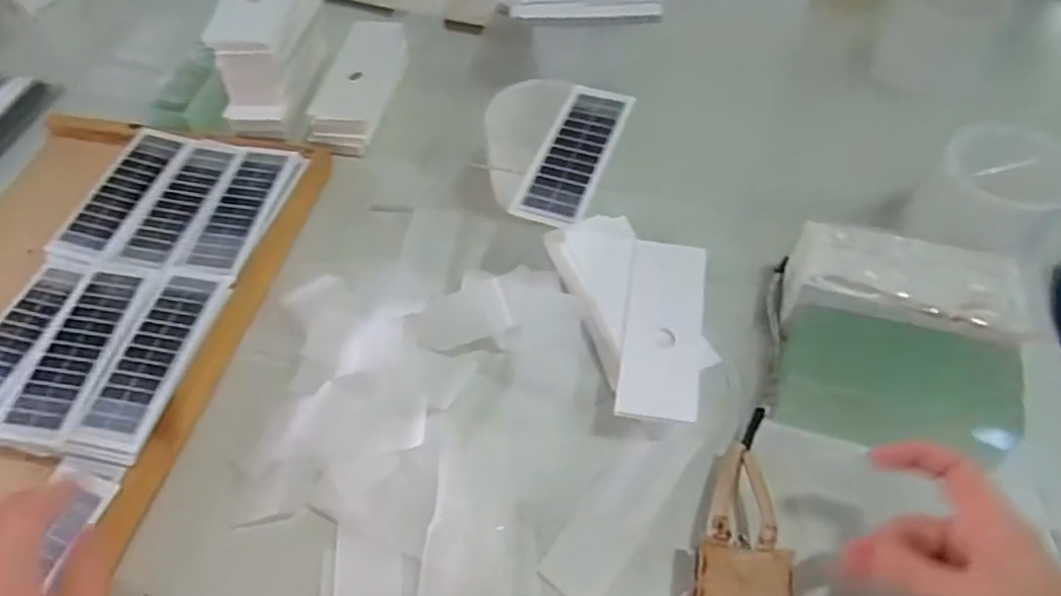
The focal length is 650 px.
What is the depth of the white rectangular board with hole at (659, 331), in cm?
46.3
